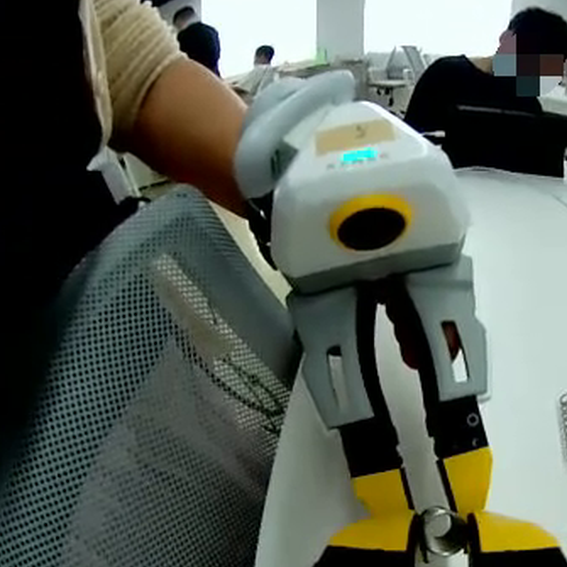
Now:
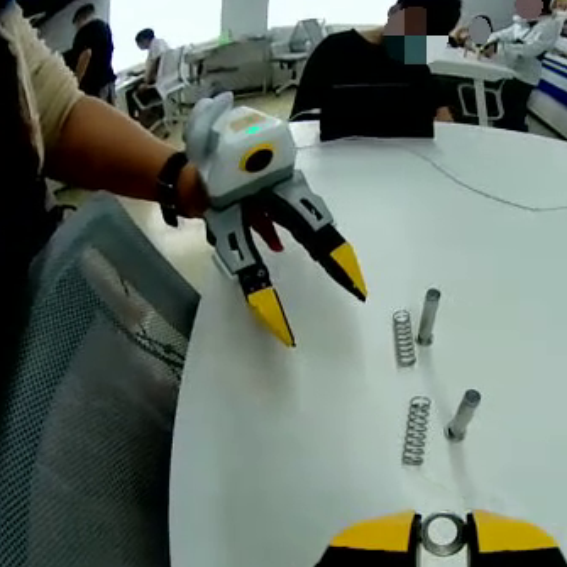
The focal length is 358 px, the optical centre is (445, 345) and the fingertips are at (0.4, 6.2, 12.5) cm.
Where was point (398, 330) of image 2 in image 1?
[565, 412]
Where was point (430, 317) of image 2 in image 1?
out of view
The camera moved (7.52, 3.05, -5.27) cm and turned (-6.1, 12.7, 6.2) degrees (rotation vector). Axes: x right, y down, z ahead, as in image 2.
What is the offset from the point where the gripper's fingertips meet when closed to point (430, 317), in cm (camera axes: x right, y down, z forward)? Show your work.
Same point in image 1: out of view, so can't triangulate
Depth by eye: about 29.1 cm
Right of the camera = (x - centre x) * depth / focal length = (430 - 445) * 29.1 / 358 = -1.2 cm
Down from the camera = (y - centre y) * depth / focal length = (317 - 345) * 29.1 / 358 = -2.3 cm
Offset = (right, down, depth) - fingertips = (-1.2, -2.3, 29.1) - (0.4, 6.2, 12.5) = (-1.6, -8.5, 16.6) cm
Is that point where the fingertips would close? no
